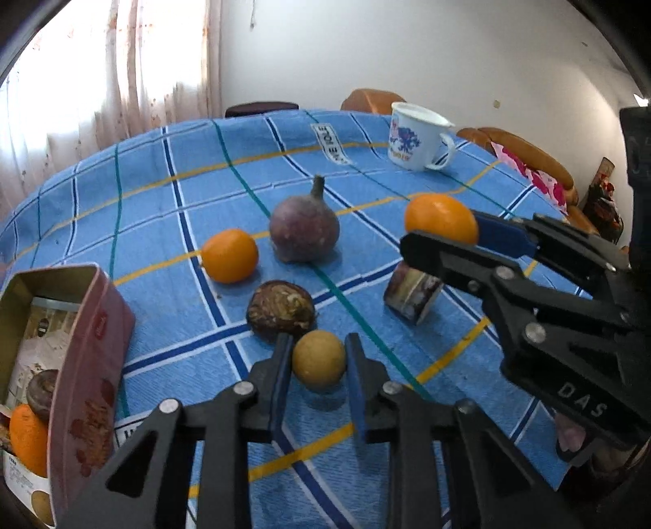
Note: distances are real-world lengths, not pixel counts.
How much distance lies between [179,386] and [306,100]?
2476mm

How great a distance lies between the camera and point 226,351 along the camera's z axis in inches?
5.11

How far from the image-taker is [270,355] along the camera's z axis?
5.18 inches

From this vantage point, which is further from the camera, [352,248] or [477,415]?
[352,248]

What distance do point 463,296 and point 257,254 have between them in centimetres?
15.8

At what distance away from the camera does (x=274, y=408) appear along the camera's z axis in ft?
0.237

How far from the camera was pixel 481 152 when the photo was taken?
342 millimetres

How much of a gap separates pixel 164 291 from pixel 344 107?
1.909 metres

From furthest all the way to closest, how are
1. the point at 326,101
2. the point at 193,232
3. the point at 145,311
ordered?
1. the point at 326,101
2. the point at 193,232
3. the point at 145,311

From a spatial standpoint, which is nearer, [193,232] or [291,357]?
[291,357]

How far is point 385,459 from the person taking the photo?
0.094 meters

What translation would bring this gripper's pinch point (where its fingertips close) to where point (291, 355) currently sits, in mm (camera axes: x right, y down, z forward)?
(-12, 0, -22)

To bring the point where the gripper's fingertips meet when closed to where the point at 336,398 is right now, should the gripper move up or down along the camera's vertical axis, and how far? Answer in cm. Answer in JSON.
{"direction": "down", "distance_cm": 2.7}

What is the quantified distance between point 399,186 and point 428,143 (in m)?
0.108

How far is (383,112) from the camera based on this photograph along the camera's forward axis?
1047 millimetres

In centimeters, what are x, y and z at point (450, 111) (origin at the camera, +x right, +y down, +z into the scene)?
(133.3, -168.6, 182.3)

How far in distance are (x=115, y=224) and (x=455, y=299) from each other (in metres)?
0.336

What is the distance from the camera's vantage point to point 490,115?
175.3 centimetres

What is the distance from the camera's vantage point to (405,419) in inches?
2.42

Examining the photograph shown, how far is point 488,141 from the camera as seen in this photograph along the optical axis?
66.86 inches

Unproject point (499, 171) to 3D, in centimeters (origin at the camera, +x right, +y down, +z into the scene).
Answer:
(30.0, -17.7, 30.4)

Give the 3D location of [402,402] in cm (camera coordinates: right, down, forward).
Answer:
(2.7, 3.9, 6.9)

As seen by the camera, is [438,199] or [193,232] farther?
[193,232]

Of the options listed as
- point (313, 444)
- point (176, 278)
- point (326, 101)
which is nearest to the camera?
point (313, 444)

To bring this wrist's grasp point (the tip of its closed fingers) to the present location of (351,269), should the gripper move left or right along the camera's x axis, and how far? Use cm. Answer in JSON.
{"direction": "right", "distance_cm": 2.4}

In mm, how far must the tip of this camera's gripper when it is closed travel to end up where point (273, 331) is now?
25
